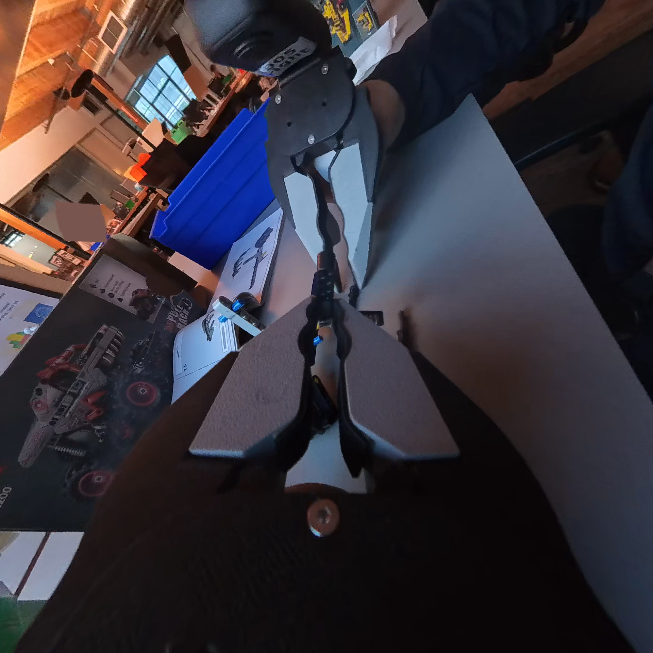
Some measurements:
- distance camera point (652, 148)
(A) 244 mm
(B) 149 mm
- (B) 149 mm
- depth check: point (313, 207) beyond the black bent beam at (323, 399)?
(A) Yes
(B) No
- (A) Yes
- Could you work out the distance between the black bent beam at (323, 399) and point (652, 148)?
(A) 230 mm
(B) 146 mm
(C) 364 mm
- (A) 230 mm
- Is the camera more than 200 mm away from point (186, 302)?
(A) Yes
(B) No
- (A) Yes
